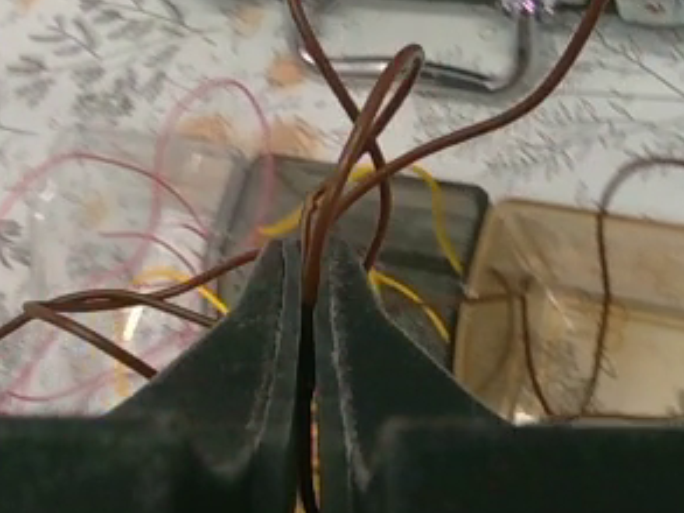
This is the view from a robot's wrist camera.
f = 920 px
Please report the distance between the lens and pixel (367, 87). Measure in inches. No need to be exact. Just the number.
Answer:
14
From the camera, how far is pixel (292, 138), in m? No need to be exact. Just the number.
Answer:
0.37
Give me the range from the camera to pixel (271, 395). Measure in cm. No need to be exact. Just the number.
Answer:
9
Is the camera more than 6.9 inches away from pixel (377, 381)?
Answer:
No.
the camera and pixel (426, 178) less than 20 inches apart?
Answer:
Yes.
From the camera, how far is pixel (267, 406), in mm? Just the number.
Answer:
84
